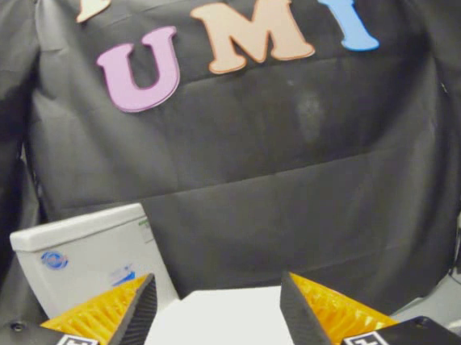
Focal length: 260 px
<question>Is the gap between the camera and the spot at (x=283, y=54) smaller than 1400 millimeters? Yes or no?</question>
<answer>Yes.</answer>
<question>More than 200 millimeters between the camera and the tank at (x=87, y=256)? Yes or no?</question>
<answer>Yes.</answer>
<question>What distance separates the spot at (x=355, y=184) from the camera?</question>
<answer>772 millimeters.</answer>
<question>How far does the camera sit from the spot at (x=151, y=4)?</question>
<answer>745 millimeters.</answer>
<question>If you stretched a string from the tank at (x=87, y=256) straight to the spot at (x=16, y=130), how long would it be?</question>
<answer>652 millimeters.</answer>
